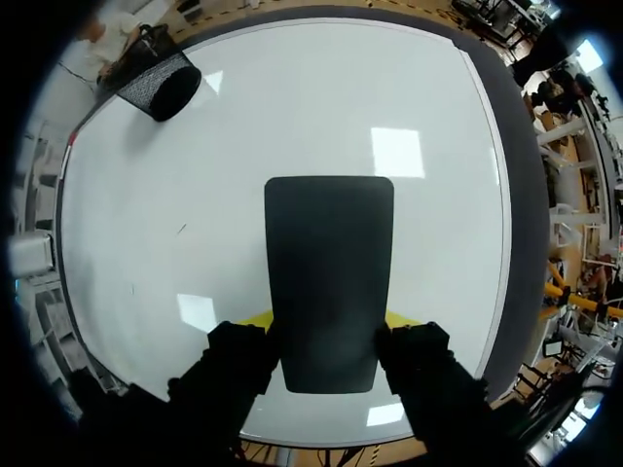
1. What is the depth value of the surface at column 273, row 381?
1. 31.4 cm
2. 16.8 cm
2
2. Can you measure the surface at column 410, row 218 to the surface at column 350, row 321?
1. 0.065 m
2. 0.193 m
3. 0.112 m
3
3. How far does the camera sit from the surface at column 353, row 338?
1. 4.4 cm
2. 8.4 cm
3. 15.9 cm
2
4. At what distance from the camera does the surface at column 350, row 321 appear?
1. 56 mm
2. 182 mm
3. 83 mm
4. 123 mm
3
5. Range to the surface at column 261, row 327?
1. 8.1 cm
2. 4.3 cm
1
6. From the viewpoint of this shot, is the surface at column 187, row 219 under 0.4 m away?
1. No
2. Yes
2
